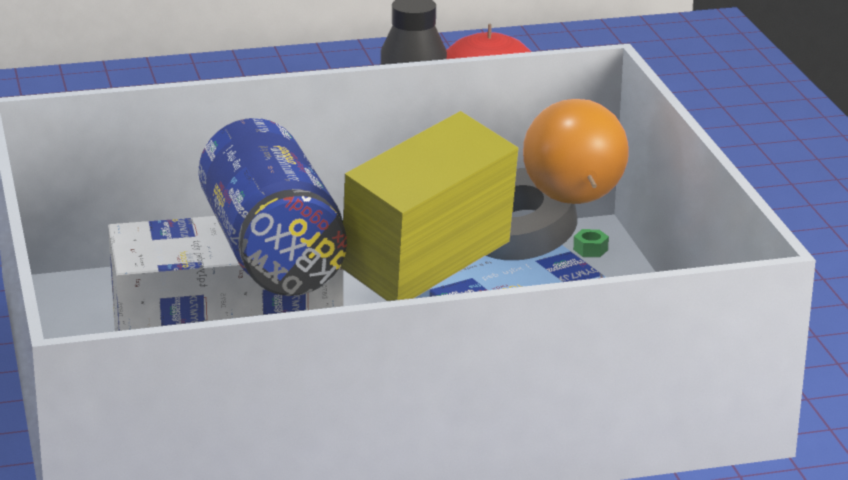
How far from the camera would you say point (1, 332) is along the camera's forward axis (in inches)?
51.86

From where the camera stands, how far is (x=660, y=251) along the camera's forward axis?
1374mm

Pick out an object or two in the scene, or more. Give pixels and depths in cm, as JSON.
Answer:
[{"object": "block", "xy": [428, 207], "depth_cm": 115.2}]

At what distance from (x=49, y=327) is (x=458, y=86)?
11.49 inches

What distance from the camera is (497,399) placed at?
1143 mm

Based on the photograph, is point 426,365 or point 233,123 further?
point 233,123

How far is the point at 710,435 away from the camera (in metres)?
1.186

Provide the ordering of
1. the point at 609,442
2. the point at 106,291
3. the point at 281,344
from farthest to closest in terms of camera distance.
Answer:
the point at 106,291 → the point at 609,442 → the point at 281,344

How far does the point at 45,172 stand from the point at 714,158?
40.1cm

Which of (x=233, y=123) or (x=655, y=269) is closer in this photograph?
(x=233, y=123)

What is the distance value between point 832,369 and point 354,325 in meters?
0.330

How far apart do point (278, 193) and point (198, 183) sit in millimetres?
218

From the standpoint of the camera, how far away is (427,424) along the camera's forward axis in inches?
44.85

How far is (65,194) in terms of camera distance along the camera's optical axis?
53.39 inches

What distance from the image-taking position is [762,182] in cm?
150.9

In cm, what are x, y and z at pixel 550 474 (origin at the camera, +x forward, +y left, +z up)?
(117.2, -6.6, -12.3)

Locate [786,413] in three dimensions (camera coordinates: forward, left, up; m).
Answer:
(1.192, -0.193, -0.093)

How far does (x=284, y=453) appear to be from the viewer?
112.6cm
